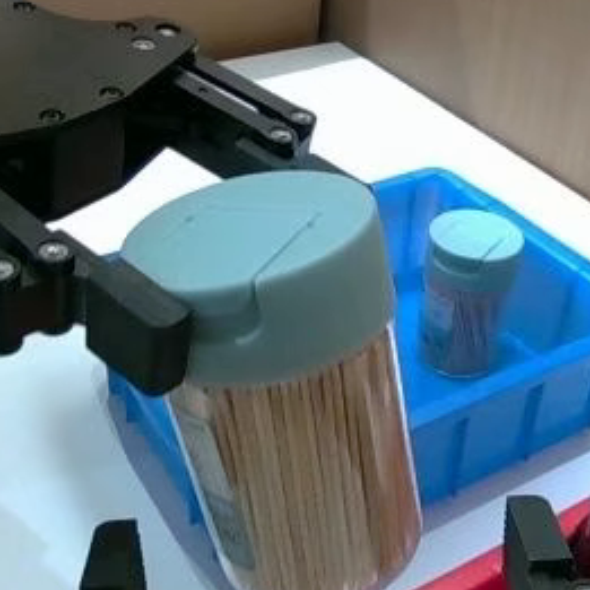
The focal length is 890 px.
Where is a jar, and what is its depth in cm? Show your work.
Location: (290, 423)
Opposite edges: (175, 426), (393, 359)
Apparent span = sqrt((393 - 175)**2 + (426 - 359)**2) = 228 px
Actual span ~ 4.3 cm
Distance from the camera = focal length * actual span / apparent span = 890 * 4.3 / 228 = 16.8 cm
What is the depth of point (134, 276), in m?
0.154
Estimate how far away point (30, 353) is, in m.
0.495
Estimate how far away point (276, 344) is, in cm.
15.2
